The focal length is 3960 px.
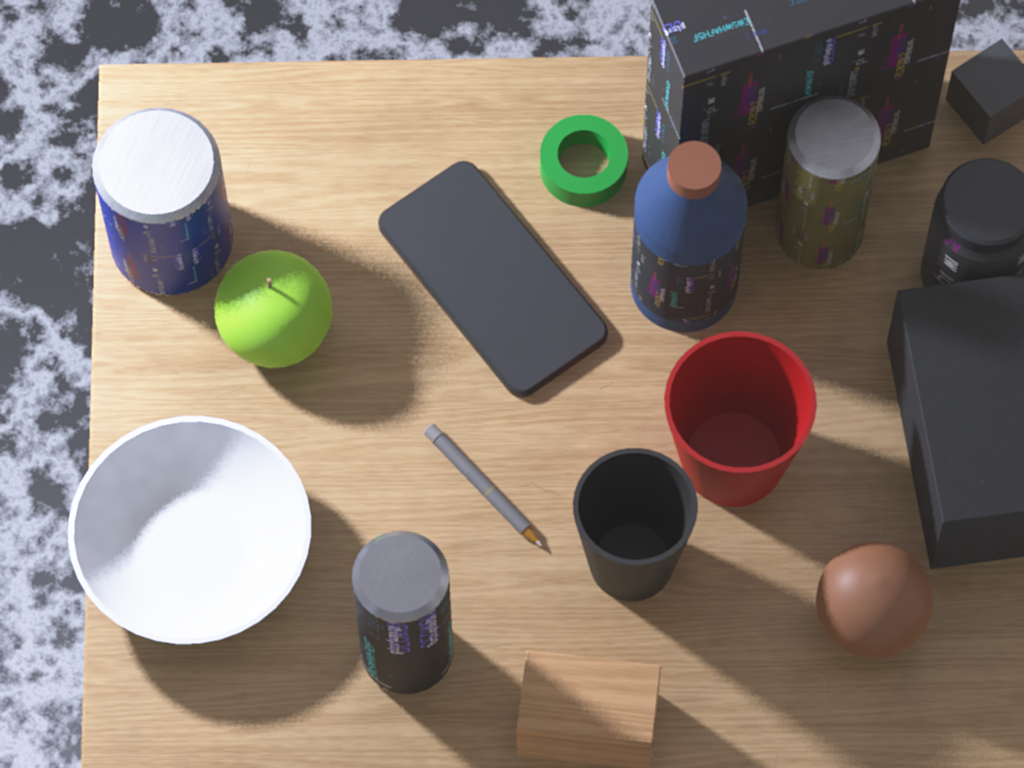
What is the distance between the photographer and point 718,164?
7.288ft

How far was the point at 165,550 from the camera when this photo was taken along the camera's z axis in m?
2.303

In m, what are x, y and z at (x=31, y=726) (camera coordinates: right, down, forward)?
(-0.390, 0.278, 3.221)

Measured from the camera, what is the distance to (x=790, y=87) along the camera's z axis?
88.83 inches

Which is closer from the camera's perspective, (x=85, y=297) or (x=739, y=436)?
(x=739, y=436)

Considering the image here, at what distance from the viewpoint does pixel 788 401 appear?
2289mm

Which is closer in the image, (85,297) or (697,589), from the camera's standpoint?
(697,589)

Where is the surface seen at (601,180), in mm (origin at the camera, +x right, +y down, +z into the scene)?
(54, -122, 2377)

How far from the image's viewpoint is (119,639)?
2.286 meters

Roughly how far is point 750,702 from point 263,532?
29.9 cm

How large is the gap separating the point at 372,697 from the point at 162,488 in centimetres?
17.7

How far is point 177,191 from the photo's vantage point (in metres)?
2.274

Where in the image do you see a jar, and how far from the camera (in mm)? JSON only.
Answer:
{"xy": [976, 225], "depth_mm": 2268}

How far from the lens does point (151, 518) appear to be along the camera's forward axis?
2.310 meters

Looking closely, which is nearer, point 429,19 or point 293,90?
point 293,90

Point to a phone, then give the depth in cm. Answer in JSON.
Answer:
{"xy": [493, 278], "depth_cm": 236.4}

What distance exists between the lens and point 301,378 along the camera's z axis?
2.348 meters

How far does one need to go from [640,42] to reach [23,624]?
2.434ft

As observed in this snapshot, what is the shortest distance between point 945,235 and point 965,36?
1204 mm
